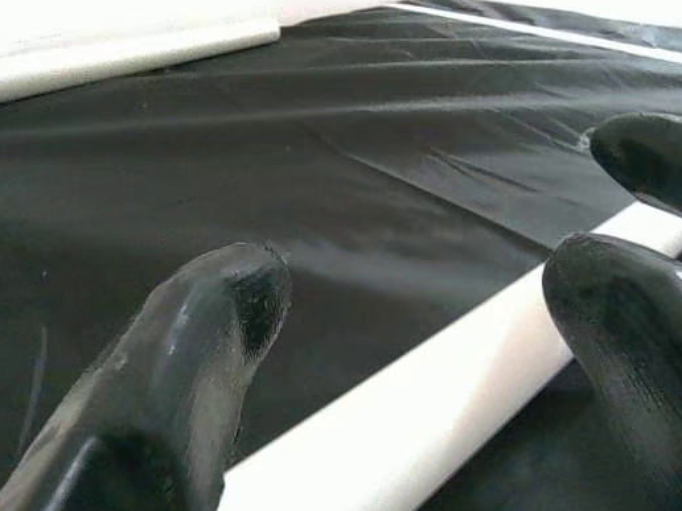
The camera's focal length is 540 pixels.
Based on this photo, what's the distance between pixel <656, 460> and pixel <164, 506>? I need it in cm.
About 6.2 centimeters, straight-line.

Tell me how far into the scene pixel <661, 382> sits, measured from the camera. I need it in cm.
I'd estimate 6.6 centimeters.

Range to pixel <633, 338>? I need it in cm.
Close to 7.1 centimeters.

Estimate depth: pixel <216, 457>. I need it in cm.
7.1 centimeters, roughly.

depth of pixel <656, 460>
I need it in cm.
It's about 6.8 centimeters away.

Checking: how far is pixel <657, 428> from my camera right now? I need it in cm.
Estimated at 6.7 centimeters.

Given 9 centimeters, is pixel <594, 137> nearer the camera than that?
no

